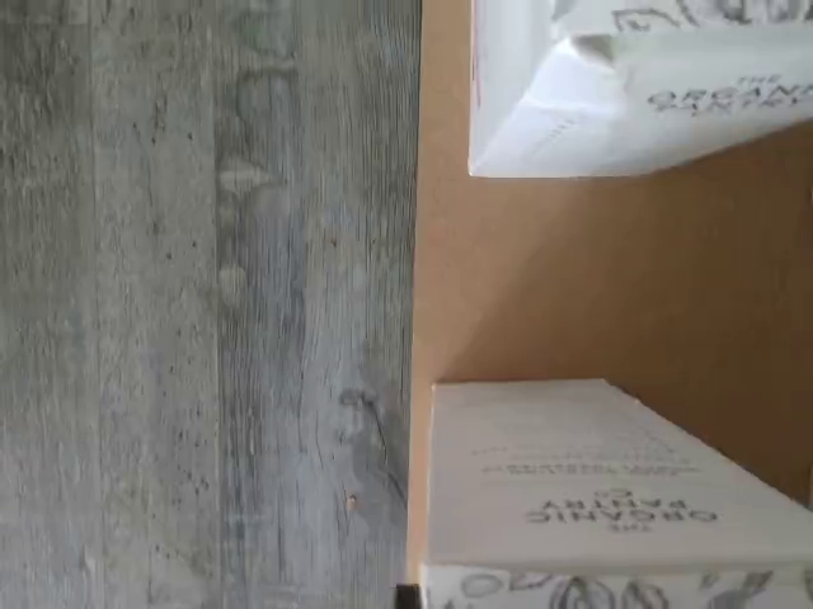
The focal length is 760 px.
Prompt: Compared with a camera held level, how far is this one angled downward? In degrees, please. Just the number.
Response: 86

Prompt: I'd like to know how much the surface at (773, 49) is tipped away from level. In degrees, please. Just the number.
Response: 76

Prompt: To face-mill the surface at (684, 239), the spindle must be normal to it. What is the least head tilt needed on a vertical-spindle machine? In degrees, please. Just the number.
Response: 2

